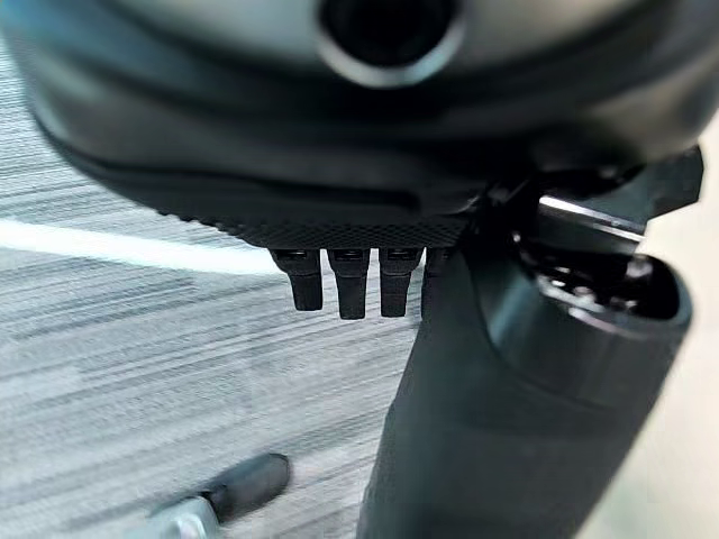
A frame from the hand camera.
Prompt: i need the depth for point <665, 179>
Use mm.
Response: Somewhere near 65 mm.

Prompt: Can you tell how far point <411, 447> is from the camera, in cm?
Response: Looks like 9.0 cm.

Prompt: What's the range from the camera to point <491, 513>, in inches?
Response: It's 3.1 in away.

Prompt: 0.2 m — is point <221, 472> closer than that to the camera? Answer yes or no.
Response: no

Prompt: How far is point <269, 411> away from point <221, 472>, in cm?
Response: It comes to 10.6 cm.

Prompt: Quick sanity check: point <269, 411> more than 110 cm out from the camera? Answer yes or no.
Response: no

